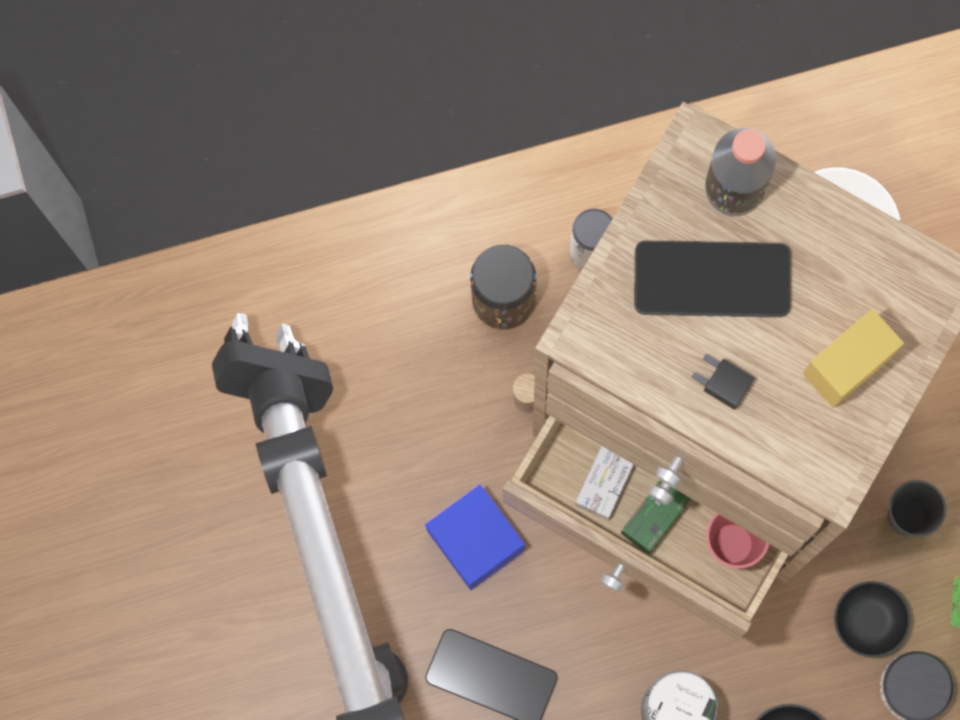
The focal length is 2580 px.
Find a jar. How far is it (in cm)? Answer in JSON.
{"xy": [503, 286], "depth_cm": 307.8}
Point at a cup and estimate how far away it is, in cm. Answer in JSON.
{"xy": [916, 509], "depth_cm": 317.1}
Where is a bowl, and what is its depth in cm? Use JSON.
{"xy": [872, 619], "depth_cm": 314.8}
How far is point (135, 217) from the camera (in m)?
4.150
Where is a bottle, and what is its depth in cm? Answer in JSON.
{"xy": [740, 171], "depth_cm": 249.5}
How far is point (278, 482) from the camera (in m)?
2.885
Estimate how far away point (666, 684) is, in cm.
302.5
